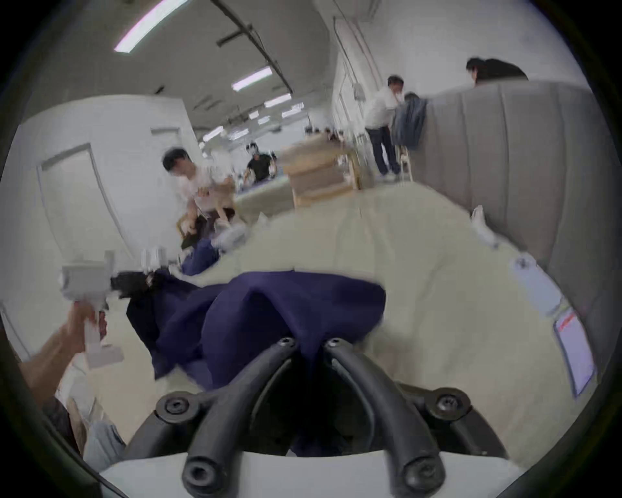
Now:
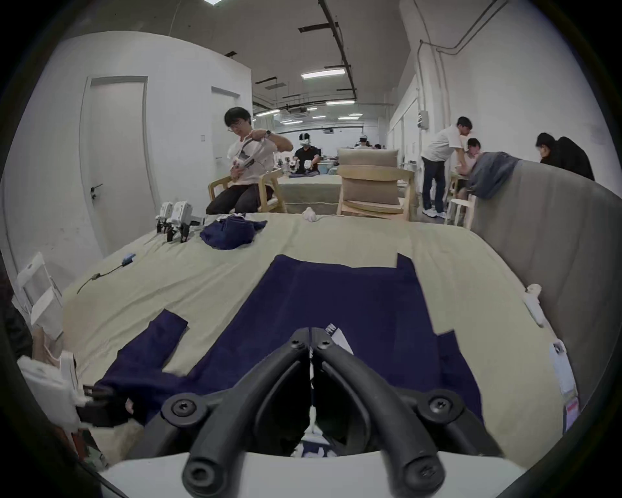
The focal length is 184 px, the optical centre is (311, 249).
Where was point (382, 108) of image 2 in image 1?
[321, 92]
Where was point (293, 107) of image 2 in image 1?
[235, 119]
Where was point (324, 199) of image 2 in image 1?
[283, 199]
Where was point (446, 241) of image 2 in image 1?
[386, 200]
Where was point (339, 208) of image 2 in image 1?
[295, 203]
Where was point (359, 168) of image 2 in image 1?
[300, 161]
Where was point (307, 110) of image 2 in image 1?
[250, 118]
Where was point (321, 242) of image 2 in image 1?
[272, 241]
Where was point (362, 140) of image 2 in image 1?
[307, 130]
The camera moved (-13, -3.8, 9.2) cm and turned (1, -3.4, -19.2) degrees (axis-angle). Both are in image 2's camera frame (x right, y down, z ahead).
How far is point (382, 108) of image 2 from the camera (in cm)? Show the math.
In image 1: (321, 92)
Lens distortion: too large to triangulate
Depth by eye ~ 568.1 cm
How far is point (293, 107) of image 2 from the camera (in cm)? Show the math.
In image 1: (235, 119)
Lens distortion: too large to triangulate
Depth by eye ~ 636.7 cm
